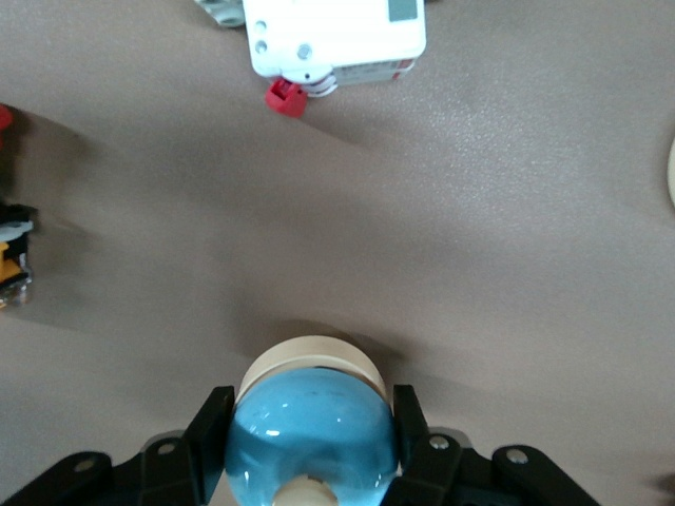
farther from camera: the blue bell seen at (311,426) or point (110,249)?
point (110,249)
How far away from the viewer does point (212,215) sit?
approximately 14.9 cm
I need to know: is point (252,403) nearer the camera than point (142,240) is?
yes
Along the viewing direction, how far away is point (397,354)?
approximately 16.1 cm
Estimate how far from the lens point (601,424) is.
approximately 16.6 cm
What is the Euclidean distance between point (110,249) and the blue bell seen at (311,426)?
approximately 10.0 cm
